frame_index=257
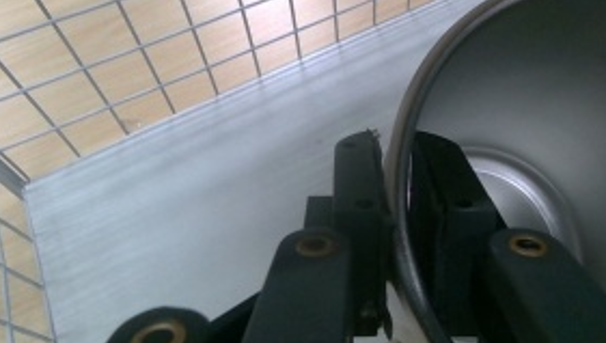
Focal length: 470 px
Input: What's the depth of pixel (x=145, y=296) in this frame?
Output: 19.9 centimeters
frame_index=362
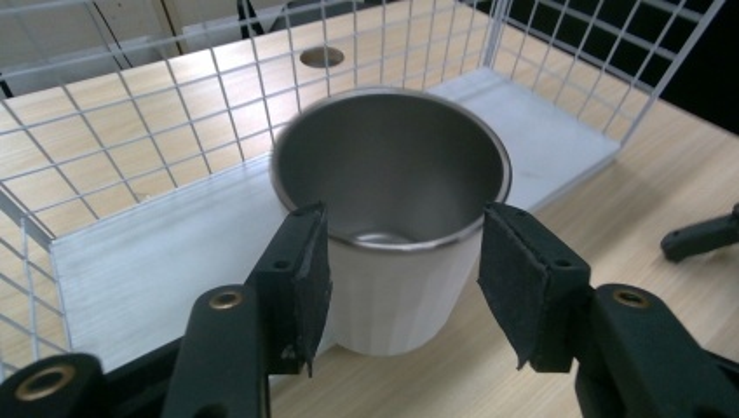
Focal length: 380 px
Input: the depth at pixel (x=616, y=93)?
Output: 39.0 centimeters
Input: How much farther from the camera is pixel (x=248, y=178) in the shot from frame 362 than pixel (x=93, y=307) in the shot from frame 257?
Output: 7.1 centimeters
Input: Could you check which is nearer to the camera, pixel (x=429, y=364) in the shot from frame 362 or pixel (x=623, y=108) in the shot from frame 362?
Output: pixel (x=429, y=364) in the shot from frame 362
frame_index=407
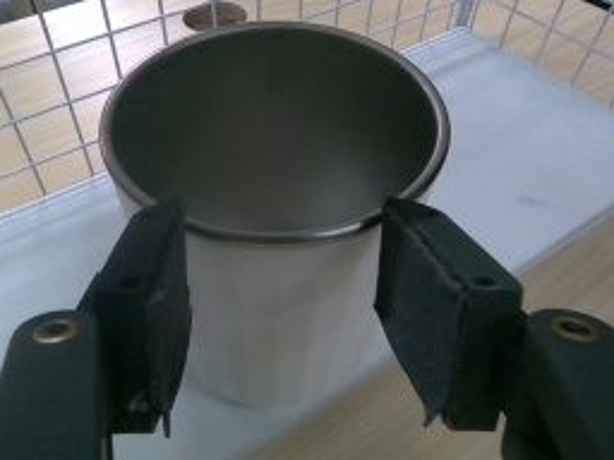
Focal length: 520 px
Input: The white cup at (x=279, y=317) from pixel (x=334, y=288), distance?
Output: 1.6 centimeters
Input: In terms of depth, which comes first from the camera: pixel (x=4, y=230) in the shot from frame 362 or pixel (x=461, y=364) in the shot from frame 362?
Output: pixel (x=461, y=364) in the shot from frame 362
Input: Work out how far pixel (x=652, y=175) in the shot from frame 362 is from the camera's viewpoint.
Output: 30.9 centimeters
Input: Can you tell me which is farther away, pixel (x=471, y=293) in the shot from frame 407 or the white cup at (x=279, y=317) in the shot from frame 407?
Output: the white cup at (x=279, y=317) in the shot from frame 407
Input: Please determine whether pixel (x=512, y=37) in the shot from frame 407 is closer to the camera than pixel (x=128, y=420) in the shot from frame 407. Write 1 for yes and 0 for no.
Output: 0
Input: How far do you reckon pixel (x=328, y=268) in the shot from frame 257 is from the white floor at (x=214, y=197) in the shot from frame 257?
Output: 16.0 centimeters
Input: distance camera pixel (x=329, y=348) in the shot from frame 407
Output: 15.4 centimeters
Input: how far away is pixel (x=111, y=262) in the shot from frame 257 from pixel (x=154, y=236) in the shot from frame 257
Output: 2.0 centimeters
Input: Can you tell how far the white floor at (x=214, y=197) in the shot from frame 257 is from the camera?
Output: 22.1 centimeters
